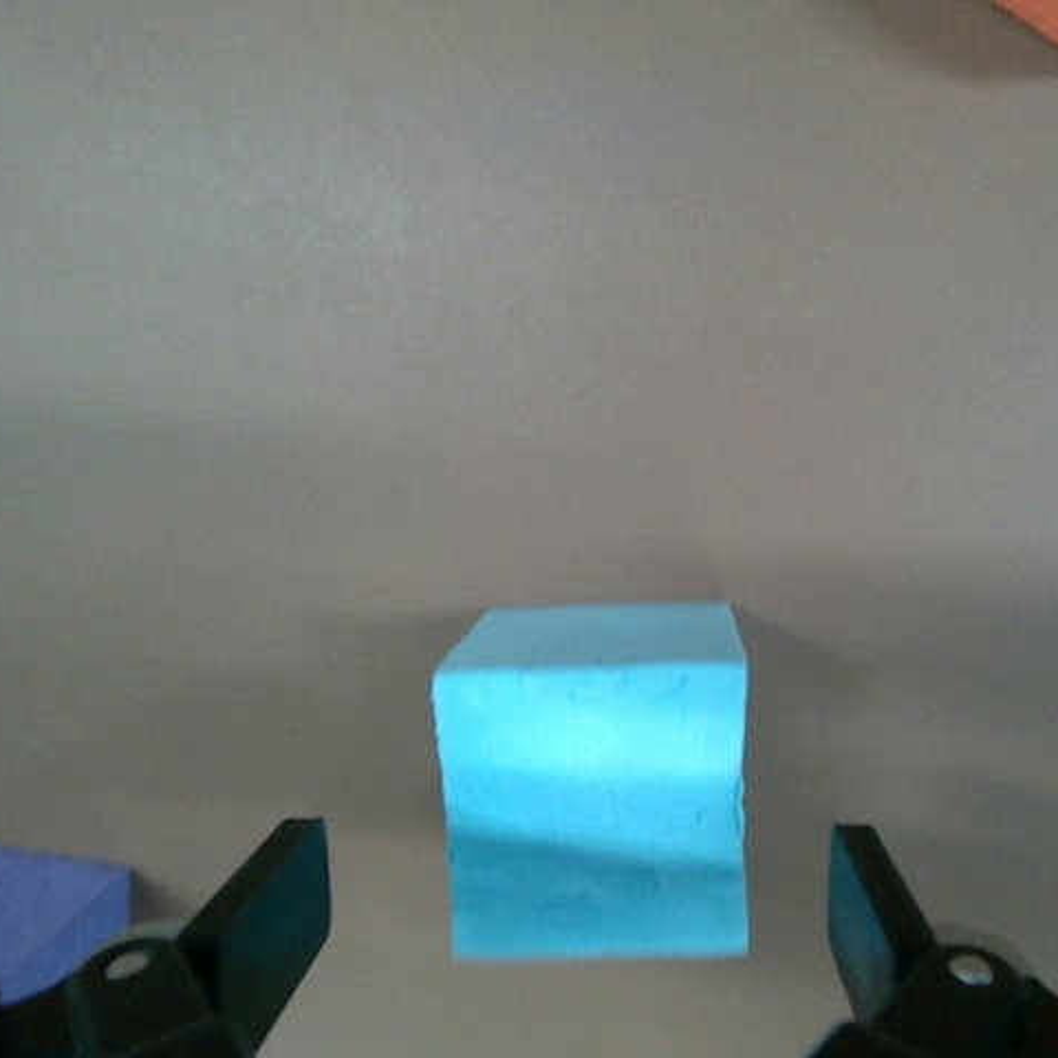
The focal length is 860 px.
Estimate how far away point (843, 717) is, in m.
0.220
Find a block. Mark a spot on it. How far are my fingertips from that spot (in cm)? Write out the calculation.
Where the fingertips would meet: at (586, 843), depth ~ 16.4 cm
Block: at (594, 772), depth ~ 16.6 cm
Ahead = object depth - fingertip depth = 16.6 - 16.4 = 0.2 cm
Right of the fingertips ~ 0.1 cm
Down from the fingertips ~ -1.3 cm
Straight-line distance = sqrt(ahead**2 + right**2 + down**2) = sqrt(0.2**2 + 0.1**2 + (-1.3)**2) = 1.3 cm
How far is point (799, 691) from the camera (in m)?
0.219
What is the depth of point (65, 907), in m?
0.220
